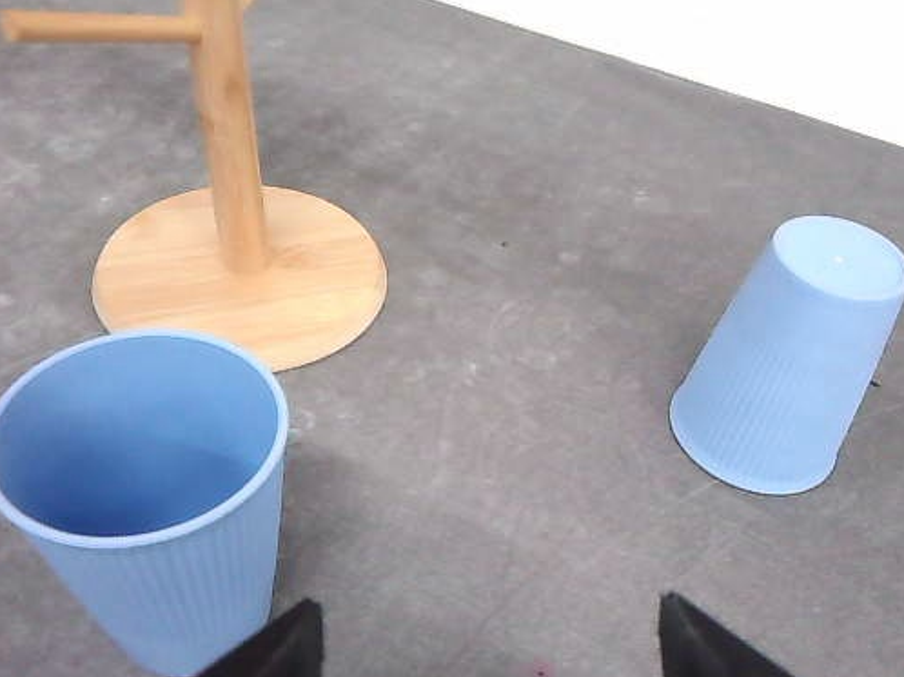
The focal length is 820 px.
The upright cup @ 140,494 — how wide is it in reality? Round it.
0.08 m
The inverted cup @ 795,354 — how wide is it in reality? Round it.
0.07 m
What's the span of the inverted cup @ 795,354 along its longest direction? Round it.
0.13 m
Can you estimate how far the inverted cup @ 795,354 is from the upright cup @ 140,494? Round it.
0.26 m
